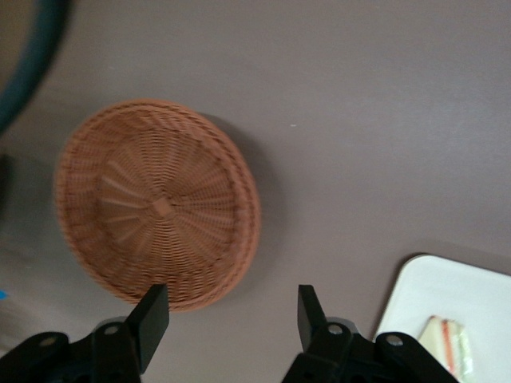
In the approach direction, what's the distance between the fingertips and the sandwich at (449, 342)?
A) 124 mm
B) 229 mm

B) 229 mm

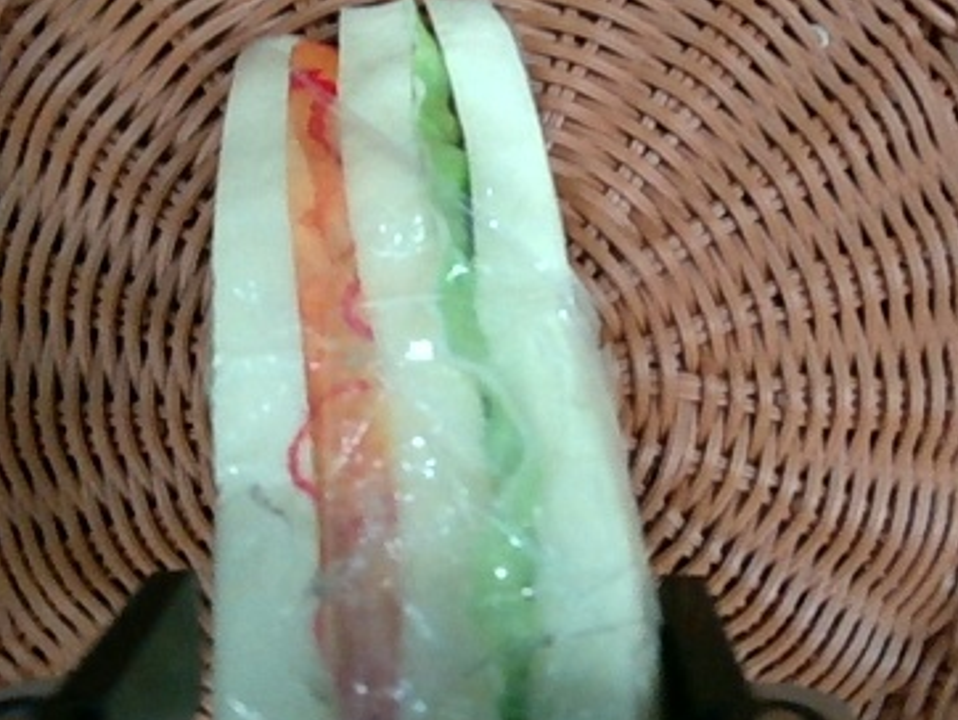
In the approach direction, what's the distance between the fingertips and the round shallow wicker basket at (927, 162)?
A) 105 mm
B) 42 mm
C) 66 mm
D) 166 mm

B) 42 mm

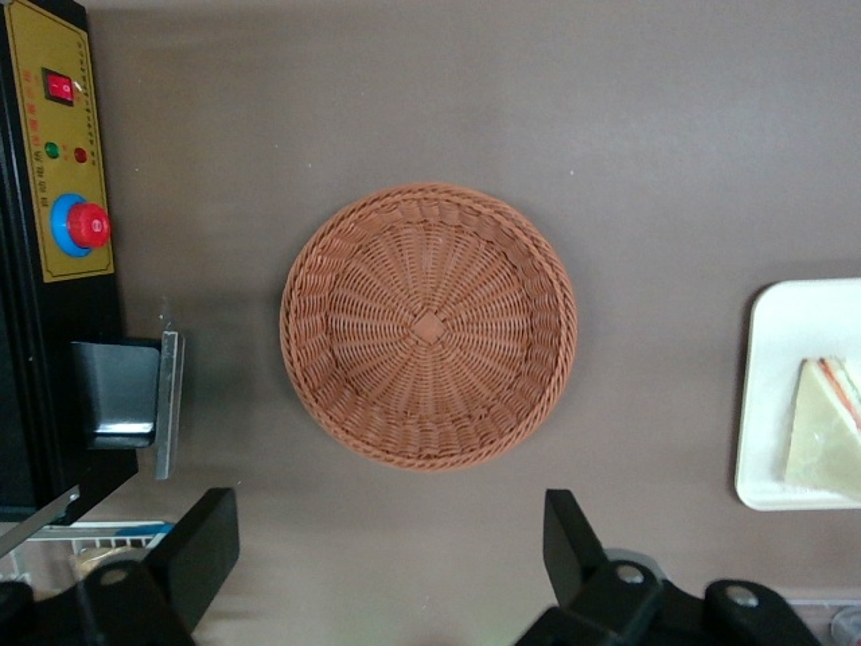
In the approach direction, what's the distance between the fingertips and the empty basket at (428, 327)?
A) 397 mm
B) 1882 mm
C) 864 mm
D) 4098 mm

A) 397 mm

